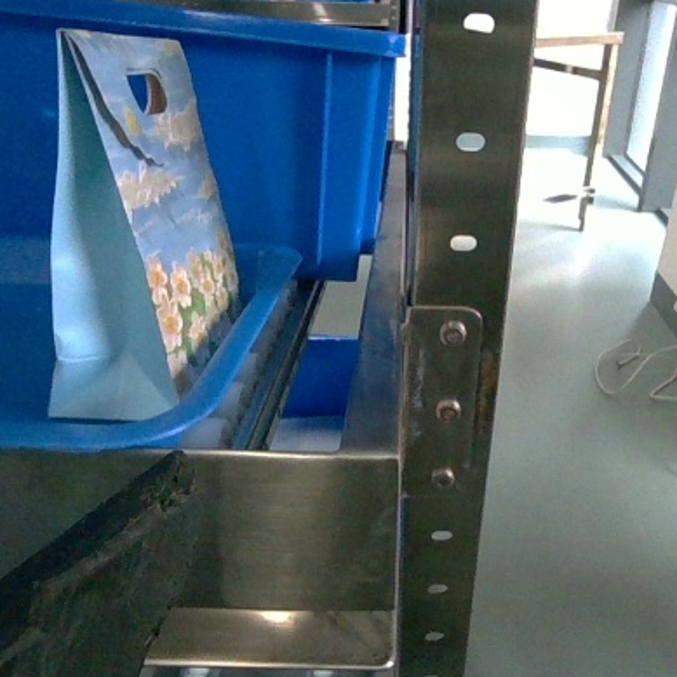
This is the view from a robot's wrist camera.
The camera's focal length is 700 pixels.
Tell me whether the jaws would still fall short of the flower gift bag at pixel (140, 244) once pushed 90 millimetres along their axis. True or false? true
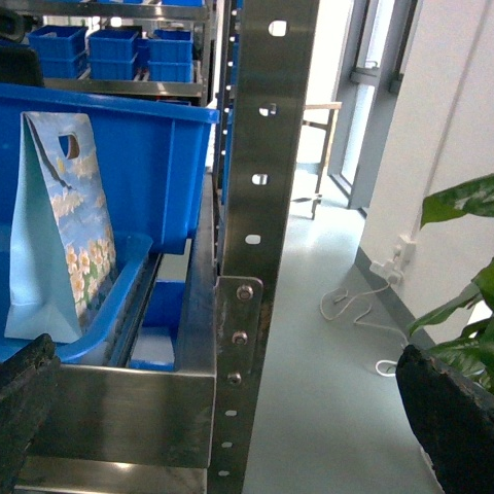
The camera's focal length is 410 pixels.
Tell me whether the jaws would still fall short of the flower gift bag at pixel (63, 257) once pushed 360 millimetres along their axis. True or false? false
